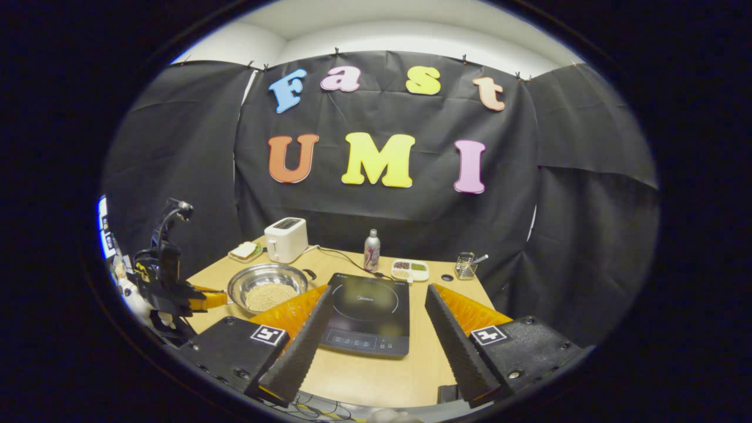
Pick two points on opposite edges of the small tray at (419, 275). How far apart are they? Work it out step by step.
True size ≈ 15.5 cm
Edge pixels: (391, 268), (428, 272)
Apparent size = √((428 - 391)² + (272 - 268)²) = 37 px
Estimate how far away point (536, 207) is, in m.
0.77
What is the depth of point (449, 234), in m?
0.91
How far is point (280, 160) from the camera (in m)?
0.94
